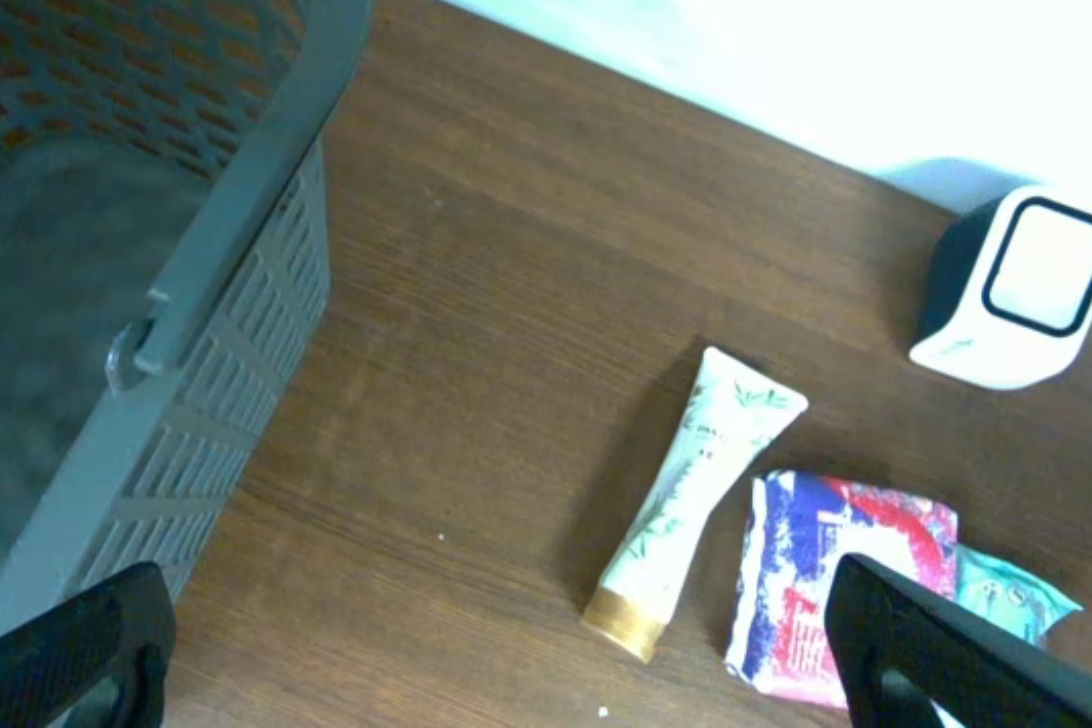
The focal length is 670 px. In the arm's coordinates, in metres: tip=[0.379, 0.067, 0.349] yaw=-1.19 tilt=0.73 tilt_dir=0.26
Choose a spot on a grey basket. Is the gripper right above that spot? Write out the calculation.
Grey basket: at (91, 270)
Going straight down, the gripper lands at: (444, 553)
Offset right in the image ~ -0.233 m
Offset up in the image ~ 0.174 m
Image right, in the arm's axes = (cos(yaw), sin(yaw)) = (cos(-1.19), sin(-1.19)) = (0.372, -0.928)
Image up, in the arm's axes = (-sin(yaw), cos(yaw)) = (0.928, 0.372)
Move = offset right * image right + offset up * image up = -0.233 * (0.372, -0.928) + 0.174 * (0.928, 0.372) = (0.075, 0.281) m
Goal = tip + move = (0.379, 0.067) + (0.075, 0.281) = (0.454, 0.348) m
Length of the move = sqrt(0.075**2 + 0.281**2) = 0.291 m
Lined up (within 0.02 m)? 0.291 >= 0.02, so no
